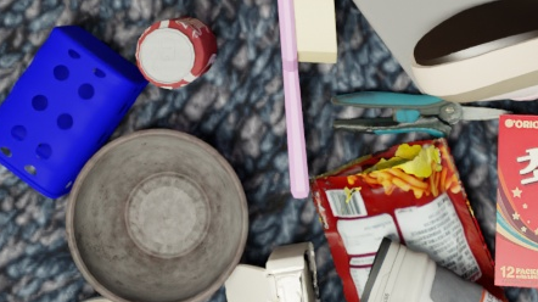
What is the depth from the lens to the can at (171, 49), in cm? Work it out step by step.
Opposite edges: (135, 52), (217, 52)
Real span across the line of sight ≈ 6.6 cm
Apparent span = 217 - 135 = 82 px
Focal length ≈ 1120 px
Depth = focal length · real span / apparent span = 1120 · 6.6 / 82 = 90.1 cm
